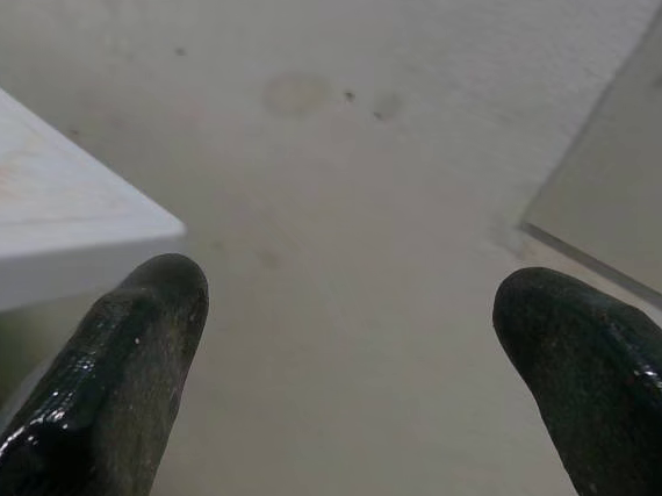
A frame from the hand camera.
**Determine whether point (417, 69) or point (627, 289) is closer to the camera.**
point (627, 289)

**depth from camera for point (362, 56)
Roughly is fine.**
41 cm

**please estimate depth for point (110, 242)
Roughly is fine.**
34 cm

